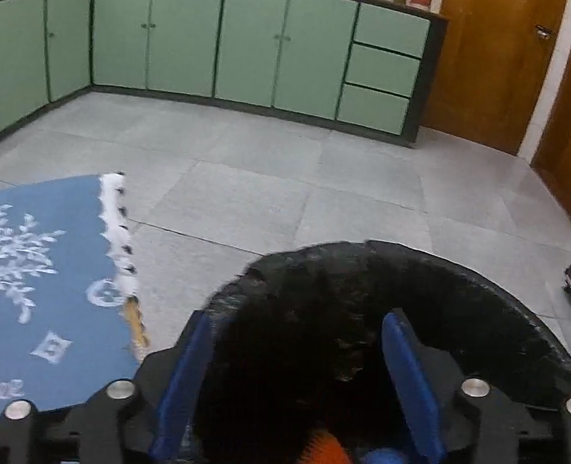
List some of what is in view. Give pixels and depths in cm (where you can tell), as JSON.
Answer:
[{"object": "black liner", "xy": [507, 292]}, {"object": "blue-clothed table", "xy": [54, 292], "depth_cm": 26.4}]

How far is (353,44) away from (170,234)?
4.363 feet

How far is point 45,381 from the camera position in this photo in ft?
0.665

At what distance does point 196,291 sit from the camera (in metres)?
0.963

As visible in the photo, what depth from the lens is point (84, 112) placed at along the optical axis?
1.841 m

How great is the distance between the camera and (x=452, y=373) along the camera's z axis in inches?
3.19

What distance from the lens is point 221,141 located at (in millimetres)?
1696

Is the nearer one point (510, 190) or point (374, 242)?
point (374, 242)

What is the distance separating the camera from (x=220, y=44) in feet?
6.032

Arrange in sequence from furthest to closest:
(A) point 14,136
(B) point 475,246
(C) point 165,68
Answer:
(C) point 165,68
(A) point 14,136
(B) point 475,246

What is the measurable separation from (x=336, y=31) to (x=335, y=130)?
1.823 ft

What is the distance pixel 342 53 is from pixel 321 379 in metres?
1.768

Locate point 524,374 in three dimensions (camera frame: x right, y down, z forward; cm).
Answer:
(22.1, 13.6, 27.5)

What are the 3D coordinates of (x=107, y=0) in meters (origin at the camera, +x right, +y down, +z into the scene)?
(-1.115, -1.415, 1.765)

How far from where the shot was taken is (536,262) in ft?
4.137

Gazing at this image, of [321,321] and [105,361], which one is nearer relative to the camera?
[105,361]

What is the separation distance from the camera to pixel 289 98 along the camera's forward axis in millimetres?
1951

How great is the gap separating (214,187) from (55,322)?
116.0cm
